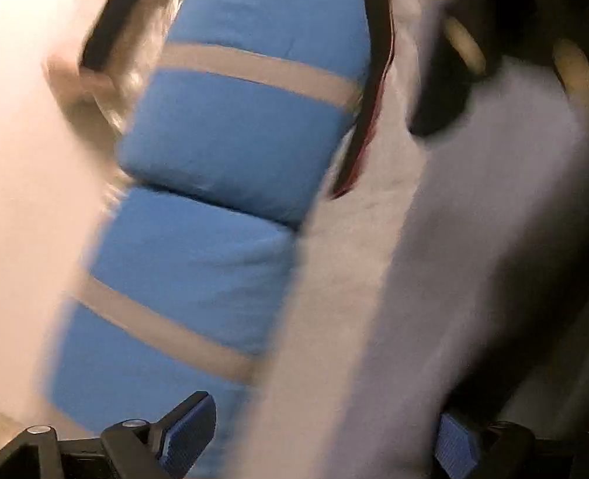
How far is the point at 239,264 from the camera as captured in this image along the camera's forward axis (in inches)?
22.69

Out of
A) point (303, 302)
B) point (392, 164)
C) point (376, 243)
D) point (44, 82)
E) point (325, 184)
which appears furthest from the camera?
point (44, 82)

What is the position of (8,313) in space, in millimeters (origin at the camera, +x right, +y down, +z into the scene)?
(-708, 155, 901)

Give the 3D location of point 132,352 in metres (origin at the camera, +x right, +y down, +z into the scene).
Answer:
(-0.230, 0.153, 0.573)

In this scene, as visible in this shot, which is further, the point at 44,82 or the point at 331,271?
the point at 44,82

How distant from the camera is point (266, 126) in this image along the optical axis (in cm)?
58.7

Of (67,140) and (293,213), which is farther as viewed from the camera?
(67,140)

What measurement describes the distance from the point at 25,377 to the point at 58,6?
929 mm

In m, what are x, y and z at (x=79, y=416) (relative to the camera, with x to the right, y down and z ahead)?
(-0.330, 0.254, 0.564)

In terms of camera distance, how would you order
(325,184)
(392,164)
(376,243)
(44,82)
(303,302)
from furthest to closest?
(44,82), (325,184), (303,302), (392,164), (376,243)

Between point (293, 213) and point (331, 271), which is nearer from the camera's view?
point (331, 271)

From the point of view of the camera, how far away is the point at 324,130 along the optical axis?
58.5 cm

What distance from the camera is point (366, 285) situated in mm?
332

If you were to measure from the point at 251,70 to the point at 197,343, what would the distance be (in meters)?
0.386

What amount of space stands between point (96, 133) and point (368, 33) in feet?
2.121

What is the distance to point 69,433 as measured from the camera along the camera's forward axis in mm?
560

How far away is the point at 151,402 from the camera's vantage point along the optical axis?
1.828 ft

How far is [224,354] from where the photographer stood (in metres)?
0.570

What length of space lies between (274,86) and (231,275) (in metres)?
0.266

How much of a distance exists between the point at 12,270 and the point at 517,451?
3.609ft

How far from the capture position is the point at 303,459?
334mm

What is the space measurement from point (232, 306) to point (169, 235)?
139 millimetres

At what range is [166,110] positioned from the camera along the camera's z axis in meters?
0.615
